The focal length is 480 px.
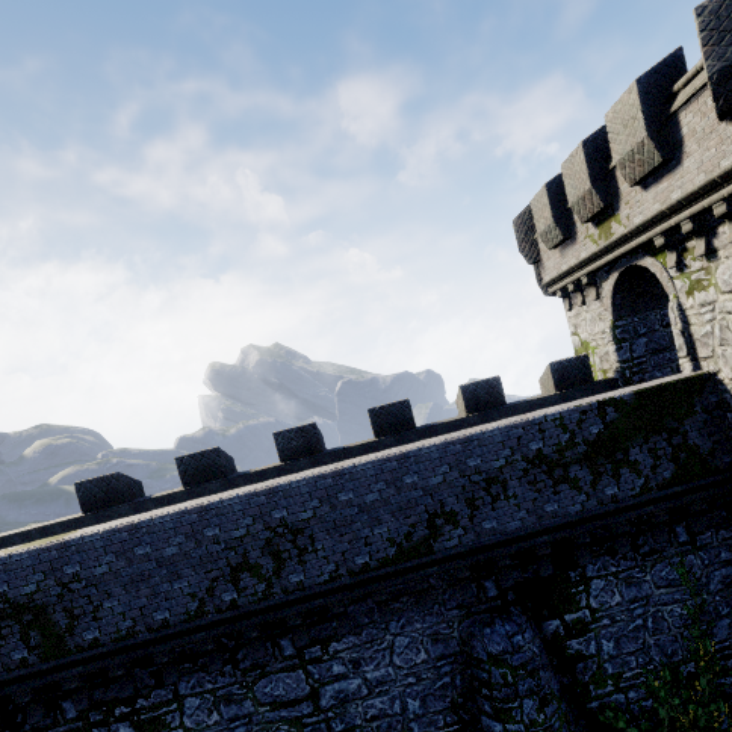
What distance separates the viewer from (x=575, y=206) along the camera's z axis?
554 inches

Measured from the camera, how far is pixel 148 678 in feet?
35.6

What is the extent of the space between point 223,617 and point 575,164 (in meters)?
14.5

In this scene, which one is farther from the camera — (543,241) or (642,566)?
(543,241)

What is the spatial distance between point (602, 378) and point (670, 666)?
8.61 metres

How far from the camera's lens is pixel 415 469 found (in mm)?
10718

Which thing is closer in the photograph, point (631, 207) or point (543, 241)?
point (631, 207)

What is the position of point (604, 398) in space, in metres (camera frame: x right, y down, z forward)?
(5.59, 0.80, 10.90)

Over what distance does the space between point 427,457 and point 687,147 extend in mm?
8469

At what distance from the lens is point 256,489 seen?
35.1ft

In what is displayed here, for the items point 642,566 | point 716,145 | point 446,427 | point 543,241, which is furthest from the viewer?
point 543,241

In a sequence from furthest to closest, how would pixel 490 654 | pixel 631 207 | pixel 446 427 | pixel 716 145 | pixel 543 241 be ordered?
pixel 543 241
pixel 446 427
pixel 631 207
pixel 490 654
pixel 716 145

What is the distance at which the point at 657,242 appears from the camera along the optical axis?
1167 cm

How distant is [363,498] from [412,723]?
572 centimetres

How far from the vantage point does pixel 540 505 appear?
1067 cm

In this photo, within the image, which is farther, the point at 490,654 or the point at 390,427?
the point at 390,427

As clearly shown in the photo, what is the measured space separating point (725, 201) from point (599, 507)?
271 inches

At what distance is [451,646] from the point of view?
35.8 ft

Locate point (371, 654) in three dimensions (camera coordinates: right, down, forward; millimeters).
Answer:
(130, 6877, 10891)

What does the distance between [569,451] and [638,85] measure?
8020 millimetres

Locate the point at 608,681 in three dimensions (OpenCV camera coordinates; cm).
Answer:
(603, 785, 1087)

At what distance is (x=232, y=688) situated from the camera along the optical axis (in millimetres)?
10825

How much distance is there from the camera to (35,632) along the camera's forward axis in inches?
410
